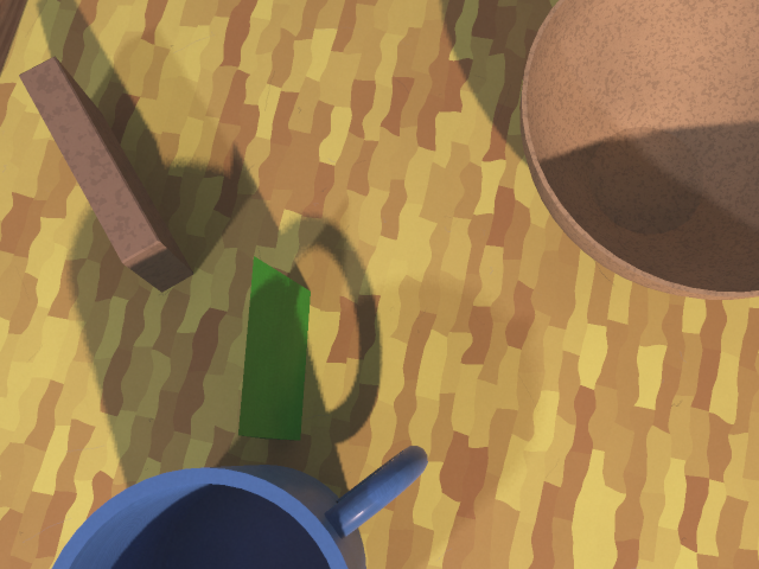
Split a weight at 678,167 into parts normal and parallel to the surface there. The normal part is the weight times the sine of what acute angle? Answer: About 90 deg
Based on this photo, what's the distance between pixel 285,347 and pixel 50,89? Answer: About 14.7cm
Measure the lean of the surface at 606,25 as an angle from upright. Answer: About 28 deg
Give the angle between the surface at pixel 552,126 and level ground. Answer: About 53 deg
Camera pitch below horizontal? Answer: About 77 deg
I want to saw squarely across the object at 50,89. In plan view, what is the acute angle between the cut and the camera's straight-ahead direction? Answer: About 59 deg
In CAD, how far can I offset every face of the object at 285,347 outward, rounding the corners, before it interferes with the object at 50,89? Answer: About 3.9cm
